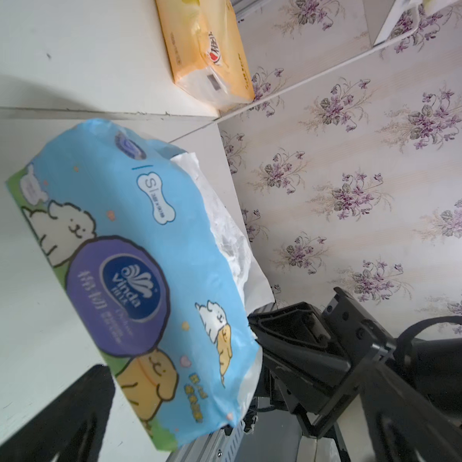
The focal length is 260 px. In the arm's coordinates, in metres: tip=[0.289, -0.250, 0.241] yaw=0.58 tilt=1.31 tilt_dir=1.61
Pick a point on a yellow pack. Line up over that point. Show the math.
Yellow pack: at (198, 23)
Where the gripper would land: (210, 375)
Error right in the picture ≈ -0.013 m
Error up in the picture ≈ 0.239 m
Picture right, in the arm's axes = (cos(yaw), sin(yaw)) = (cos(0.58), sin(0.58)) = (0.836, 0.548)
Picture up, in the arm's axes = (-sin(yaw), cos(yaw)) = (-0.548, 0.836)
Move = error right × picture right + error up × picture up = -0.013 × (0.836, 0.548) + 0.239 × (-0.548, 0.836) = (-0.142, 0.193) m
New position = tip + move = (0.289, -0.250) + (-0.142, 0.193) = (0.147, -0.057) m
Length of the move = √((-0.142)² + 0.193²) = 0.240 m
Lined up before the move (within 0.02 m)? 0.240 ≥ 0.02, so no
